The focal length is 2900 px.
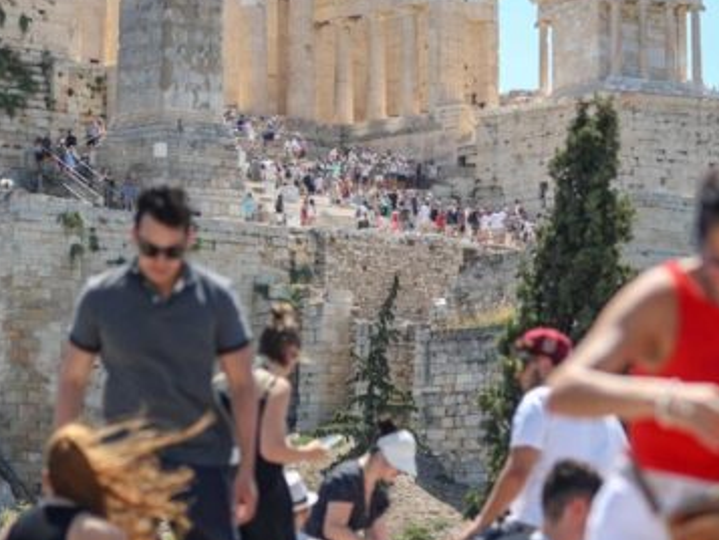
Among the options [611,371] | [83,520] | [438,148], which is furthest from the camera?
[438,148]

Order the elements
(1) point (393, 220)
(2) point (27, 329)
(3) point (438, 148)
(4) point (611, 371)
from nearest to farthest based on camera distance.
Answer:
1. (4) point (611, 371)
2. (2) point (27, 329)
3. (1) point (393, 220)
4. (3) point (438, 148)

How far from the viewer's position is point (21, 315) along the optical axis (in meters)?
33.5

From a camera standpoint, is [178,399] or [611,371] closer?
[611,371]

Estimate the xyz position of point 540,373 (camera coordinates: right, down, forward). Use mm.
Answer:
(661, 378, 10570)

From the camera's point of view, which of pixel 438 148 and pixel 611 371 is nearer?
pixel 611 371

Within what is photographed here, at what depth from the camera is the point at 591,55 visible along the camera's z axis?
50.1 metres

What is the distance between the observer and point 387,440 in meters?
12.1

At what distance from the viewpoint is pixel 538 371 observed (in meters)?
10.6

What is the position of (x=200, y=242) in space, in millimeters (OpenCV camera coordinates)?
(-1904, -325, 34747)

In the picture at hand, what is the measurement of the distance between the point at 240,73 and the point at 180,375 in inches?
1650

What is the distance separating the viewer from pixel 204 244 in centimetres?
3468

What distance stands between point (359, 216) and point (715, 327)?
109 ft

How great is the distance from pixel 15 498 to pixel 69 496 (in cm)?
2442

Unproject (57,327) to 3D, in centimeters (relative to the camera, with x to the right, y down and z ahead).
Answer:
(-349, 66, 3358)

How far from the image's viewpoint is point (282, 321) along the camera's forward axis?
35.7ft

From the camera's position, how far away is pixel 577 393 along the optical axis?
6252mm

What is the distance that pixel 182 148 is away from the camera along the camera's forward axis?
35.9 metres

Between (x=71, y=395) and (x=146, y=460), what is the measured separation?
0.84 metres

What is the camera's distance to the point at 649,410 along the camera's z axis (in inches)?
242

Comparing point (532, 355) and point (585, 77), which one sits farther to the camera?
point (585, 77)

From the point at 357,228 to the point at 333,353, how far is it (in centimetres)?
378

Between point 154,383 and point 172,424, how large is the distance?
14 cm
